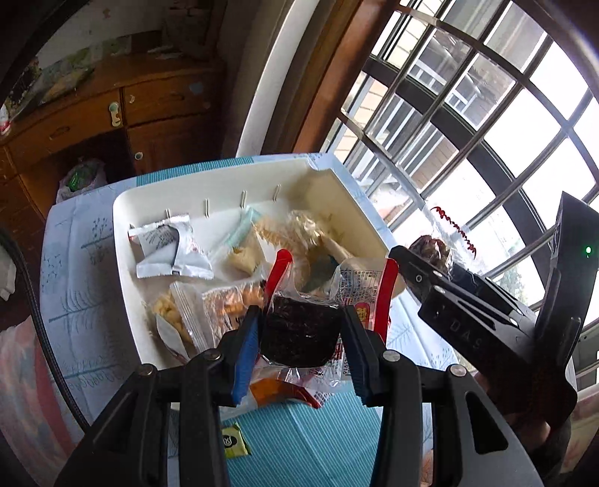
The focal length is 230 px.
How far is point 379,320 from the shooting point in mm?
126

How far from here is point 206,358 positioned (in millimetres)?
72

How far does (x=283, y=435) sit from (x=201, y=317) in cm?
18.3

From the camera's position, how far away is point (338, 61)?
1.385 feet

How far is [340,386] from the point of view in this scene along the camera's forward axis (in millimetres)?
126

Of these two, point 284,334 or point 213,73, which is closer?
point 284,334

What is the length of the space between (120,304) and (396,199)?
1.984ft

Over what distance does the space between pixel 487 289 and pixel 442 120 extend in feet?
1.338

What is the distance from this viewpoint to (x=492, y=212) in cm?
32.6

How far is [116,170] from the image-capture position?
718 mm

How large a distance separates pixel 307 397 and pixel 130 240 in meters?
0.281

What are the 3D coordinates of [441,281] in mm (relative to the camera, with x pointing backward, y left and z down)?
(-131, -95, 18)

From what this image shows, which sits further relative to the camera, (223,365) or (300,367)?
(300,367)

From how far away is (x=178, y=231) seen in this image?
23.4cm

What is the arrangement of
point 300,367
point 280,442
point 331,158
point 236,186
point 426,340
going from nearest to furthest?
point 300,367 < point 280,442 < point 236,186 < point 426,340 < point 331,158

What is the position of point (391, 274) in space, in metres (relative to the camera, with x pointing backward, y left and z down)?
(-0.128, -0.055, 0.012)

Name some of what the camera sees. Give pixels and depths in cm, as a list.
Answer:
- dark brown cake (299, 333): 11.0 cm
- white bin (123, 262): 18.8 cm
- teal striped mat (306, 442): 22.1 cm
- small green packet (234, 440): 18.6 cm

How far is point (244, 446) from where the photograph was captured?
0.187 metres
